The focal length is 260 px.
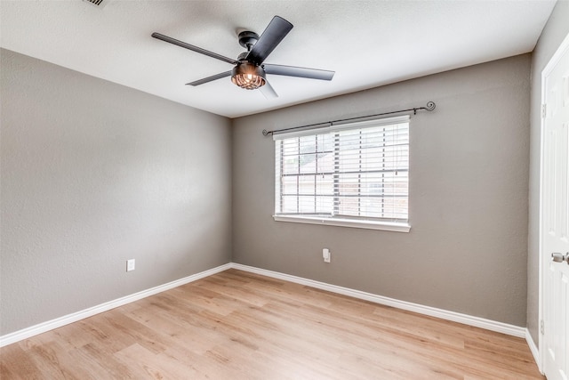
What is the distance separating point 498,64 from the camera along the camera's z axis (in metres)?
2.32

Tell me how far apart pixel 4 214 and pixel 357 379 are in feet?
9.89

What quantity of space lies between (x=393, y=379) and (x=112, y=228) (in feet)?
9.64

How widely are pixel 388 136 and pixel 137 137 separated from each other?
2.86 meters

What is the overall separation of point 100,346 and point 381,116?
338 cm

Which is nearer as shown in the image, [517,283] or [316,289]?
[517,283]

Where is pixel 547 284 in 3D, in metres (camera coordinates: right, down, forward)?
(1.73, 0.62, 1.73)

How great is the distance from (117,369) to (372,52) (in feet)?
10.2

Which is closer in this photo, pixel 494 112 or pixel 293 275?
pixel 494 112

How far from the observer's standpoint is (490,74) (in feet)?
7.73

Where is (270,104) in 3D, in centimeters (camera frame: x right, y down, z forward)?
(-19, -116, 359)

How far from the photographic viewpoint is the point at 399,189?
2842mm

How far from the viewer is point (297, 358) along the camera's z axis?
6.56 feet

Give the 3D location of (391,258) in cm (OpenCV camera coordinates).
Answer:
(116, 74, 286)

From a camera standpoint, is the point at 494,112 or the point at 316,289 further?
the point at 316,289

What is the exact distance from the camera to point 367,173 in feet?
10.0

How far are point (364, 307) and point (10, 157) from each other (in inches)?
139

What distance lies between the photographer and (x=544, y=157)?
70.8 inches

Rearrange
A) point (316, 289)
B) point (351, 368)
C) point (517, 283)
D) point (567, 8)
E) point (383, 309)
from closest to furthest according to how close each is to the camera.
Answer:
1. point (567, 8)
2. point (351, 368)
3. point (517, 283)
4. point (383, 309)
5. point (316, 289)

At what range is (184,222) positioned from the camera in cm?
359

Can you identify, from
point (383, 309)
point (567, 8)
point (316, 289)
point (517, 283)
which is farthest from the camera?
point (316, 289)

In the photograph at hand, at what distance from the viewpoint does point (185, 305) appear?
113 inches

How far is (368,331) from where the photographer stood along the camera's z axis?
2354 millimetres
